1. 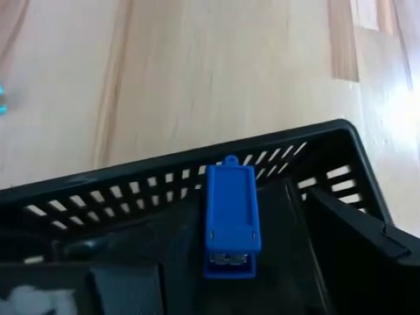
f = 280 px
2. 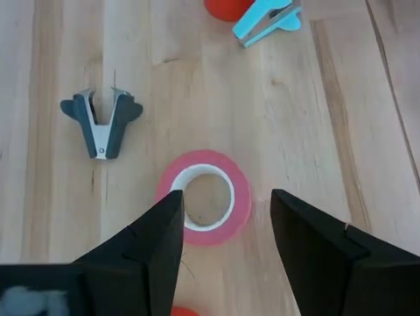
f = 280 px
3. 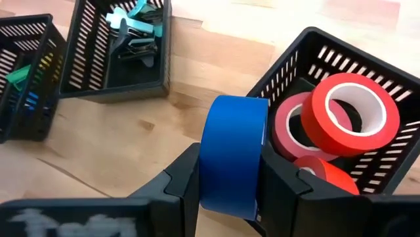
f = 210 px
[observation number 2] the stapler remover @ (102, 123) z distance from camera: 23.7 cm
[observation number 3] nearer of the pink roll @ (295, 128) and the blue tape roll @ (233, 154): the blue tape roll
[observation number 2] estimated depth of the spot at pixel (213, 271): 19.3 cm
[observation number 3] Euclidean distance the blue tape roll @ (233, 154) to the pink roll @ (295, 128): 12.6 cm
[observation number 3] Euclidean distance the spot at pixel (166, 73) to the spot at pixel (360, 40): 20.6 cm
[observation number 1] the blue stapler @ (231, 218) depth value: 9.0 cm
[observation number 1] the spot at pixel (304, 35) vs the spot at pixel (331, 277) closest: the spot at pixel (331, 277)
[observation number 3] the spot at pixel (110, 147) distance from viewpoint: 23.9 cm
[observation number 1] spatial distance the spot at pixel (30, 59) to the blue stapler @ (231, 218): 14.9 cm
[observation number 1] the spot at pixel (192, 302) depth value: 13.8 cm
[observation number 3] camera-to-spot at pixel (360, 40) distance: 22.4 cm
